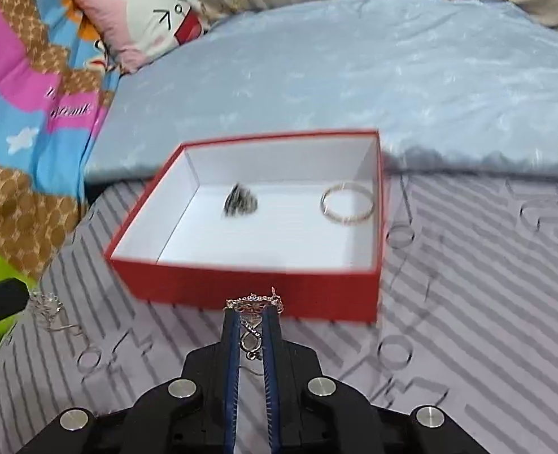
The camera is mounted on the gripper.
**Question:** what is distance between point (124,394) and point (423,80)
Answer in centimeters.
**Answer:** 56.0 centimeters

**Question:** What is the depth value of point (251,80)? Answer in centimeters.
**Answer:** 57.9 centimeters

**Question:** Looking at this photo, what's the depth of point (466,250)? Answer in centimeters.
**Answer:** 28.8 centimeters

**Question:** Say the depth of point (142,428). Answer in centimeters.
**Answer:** 5.7 centimeters

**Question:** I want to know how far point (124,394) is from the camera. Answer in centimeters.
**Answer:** 24.8 centimeters

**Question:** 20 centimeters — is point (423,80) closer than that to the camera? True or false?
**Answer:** false

